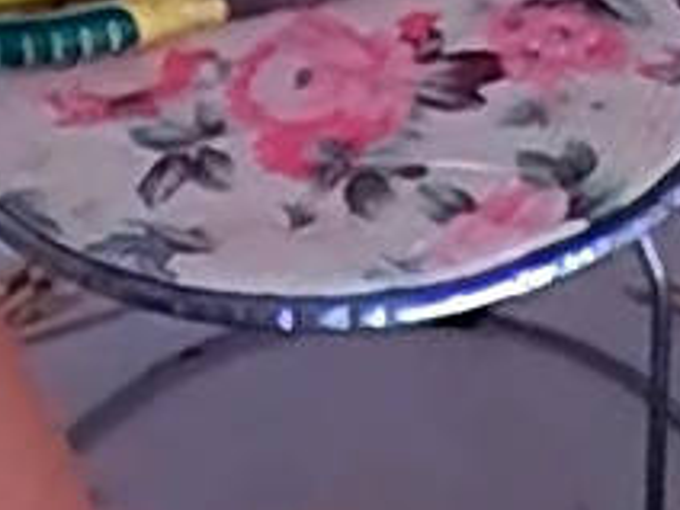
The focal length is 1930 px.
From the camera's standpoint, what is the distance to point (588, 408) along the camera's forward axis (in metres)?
0.943

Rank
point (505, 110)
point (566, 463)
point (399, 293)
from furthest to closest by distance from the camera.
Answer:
point (566, 463) → point (505, 110) → point (399, 293)

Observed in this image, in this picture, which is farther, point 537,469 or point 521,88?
point 537,469

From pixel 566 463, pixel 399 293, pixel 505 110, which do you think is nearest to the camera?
pixel 399 293

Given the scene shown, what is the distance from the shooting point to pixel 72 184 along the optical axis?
2.029 ft

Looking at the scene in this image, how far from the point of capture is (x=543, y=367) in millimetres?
969

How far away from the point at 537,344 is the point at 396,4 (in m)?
0.338

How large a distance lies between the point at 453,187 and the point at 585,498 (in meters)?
0.324

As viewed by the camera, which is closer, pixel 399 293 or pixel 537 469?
pixel 399 293

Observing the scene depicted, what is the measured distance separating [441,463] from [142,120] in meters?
0.349

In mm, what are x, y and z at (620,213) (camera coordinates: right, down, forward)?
(87, -13, 594)

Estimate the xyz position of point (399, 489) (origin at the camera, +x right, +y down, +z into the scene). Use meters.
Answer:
(0.029, 0.111, 0.926)

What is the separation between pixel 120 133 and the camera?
24.98 inches

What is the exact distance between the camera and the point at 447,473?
3.054ft

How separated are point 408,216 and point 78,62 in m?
0.138

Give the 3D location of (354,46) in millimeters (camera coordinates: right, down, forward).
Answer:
(5, -72, 667)

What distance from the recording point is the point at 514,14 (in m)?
0.673

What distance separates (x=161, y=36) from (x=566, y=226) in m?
0.167

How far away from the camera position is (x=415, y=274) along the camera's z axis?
574mm

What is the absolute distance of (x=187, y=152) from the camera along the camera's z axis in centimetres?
62.6

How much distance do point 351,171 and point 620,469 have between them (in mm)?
341

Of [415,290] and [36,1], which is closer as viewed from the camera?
[415,290]

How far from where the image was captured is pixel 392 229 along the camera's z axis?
0.592 m
